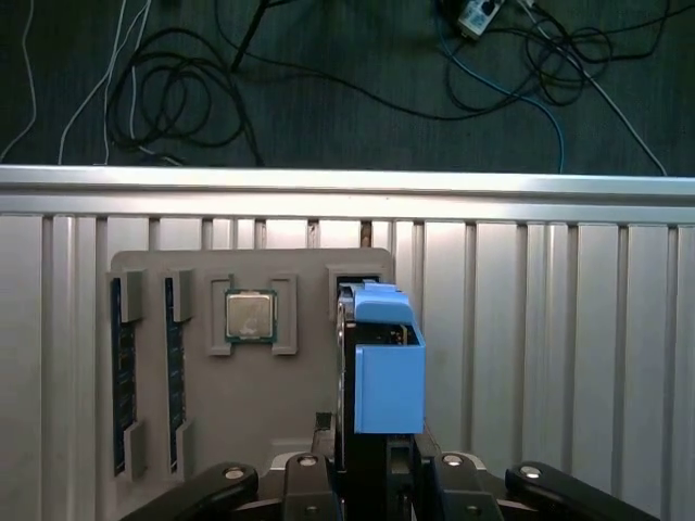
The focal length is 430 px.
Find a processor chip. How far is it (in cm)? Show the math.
Location: (252, 314)
Opposite edges: (251, 290), (251, 341)
Apparent size = 341 - 290 = 51 px
Actual size ~ 3.6 cm
Distance from the camera = focal length * actual size / apparent size = 430 * 3.6 / 51 = 30.4 cm
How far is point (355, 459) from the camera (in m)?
0.120
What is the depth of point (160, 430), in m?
0.316
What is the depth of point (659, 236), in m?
0.331
